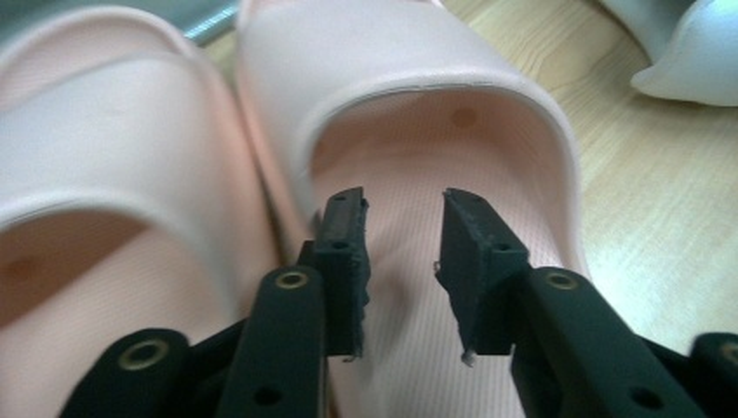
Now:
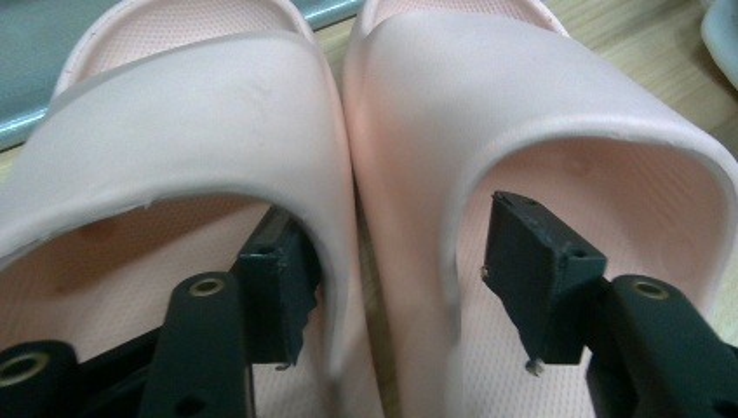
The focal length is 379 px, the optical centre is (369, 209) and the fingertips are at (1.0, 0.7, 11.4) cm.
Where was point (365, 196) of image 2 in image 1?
[272, 193]
